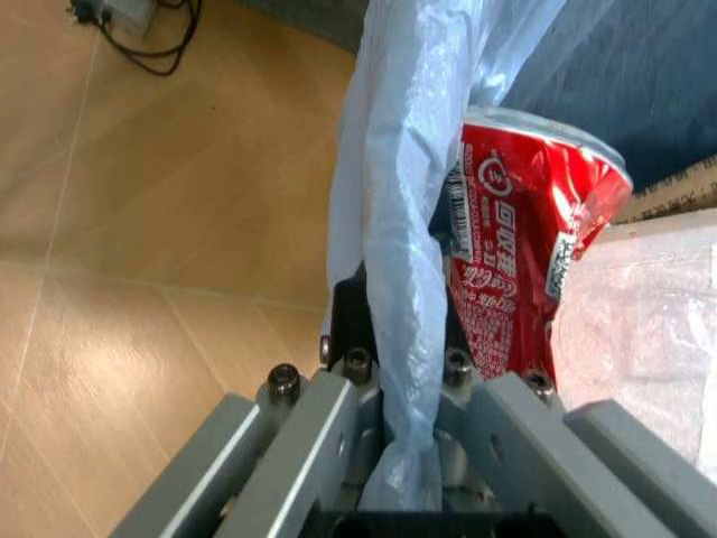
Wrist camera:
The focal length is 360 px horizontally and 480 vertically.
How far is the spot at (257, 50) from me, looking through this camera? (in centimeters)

95.1 centimeters

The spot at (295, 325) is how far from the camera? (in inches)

33.4 inches

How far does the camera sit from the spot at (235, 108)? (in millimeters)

897 millimeters

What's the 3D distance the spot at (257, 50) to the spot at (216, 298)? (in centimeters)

50.4 centimeters

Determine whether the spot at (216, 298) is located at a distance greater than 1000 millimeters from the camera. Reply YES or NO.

NO

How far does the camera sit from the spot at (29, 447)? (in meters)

0.632 meters

